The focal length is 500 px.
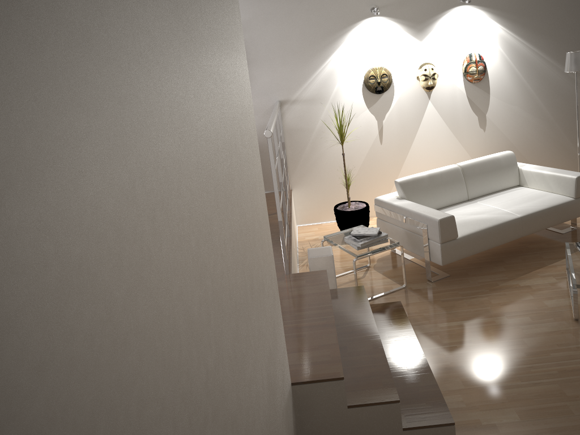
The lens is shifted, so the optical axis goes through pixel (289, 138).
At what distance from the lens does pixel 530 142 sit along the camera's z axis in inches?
224

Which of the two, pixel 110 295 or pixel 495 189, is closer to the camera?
pixel 110 295

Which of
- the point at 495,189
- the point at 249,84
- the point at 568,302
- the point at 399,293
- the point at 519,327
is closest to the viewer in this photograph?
the point at 249,84

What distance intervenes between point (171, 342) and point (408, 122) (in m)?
5.28

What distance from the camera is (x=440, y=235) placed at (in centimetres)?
389

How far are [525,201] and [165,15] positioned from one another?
14.8ft

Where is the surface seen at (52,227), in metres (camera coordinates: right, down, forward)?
(-0.18, 0.07, 0.37)

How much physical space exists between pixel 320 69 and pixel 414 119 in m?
1.22

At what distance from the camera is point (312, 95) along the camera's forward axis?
562 cm

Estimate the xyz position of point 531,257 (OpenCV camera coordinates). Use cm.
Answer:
(209, 104, 430)

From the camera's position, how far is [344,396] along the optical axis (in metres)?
2.35

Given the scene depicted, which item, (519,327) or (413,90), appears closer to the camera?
(519,327)

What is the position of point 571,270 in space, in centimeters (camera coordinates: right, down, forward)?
(197, 93, 348)

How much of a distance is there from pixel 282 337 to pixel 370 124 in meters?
3.77

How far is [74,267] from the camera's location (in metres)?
0.40

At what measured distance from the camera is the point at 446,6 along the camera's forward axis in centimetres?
546

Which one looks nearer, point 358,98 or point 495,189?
point 495,189

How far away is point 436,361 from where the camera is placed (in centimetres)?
308

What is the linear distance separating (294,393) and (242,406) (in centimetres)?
147

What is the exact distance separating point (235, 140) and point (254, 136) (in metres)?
0.59

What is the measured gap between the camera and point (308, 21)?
5.49m

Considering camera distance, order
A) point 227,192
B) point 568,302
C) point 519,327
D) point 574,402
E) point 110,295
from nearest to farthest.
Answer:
point 110,295 < point 227,192 < point 574,402 < point 519,327 < point 568,302

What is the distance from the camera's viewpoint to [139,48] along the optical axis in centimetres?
64
